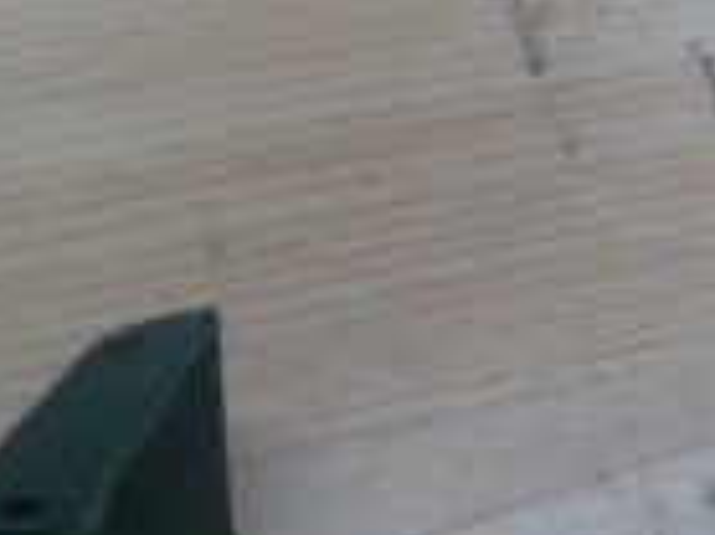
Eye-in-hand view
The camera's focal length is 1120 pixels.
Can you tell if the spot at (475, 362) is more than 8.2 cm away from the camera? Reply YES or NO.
YES
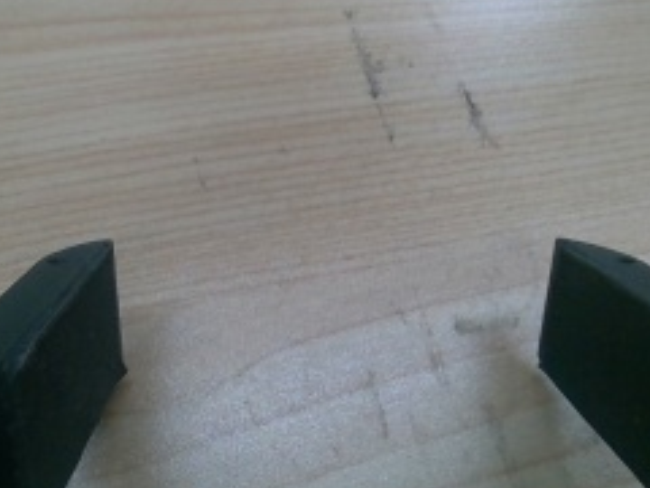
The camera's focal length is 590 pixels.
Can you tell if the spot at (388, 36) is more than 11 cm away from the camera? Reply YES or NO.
YES
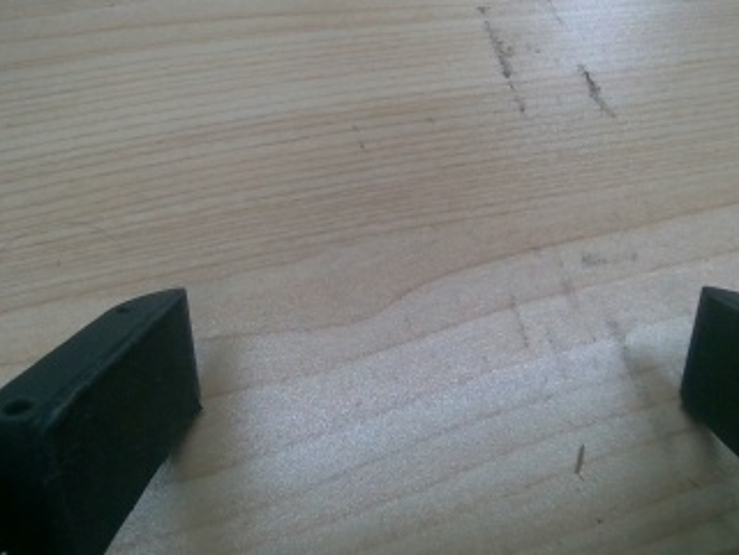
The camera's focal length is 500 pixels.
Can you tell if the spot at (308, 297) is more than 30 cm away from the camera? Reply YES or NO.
NO
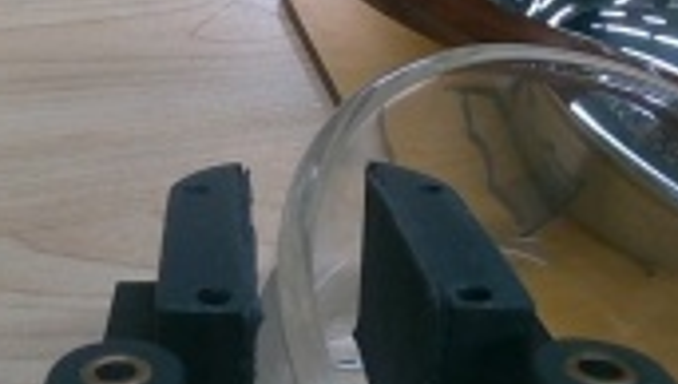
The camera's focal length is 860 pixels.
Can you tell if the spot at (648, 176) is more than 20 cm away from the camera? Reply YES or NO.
NO
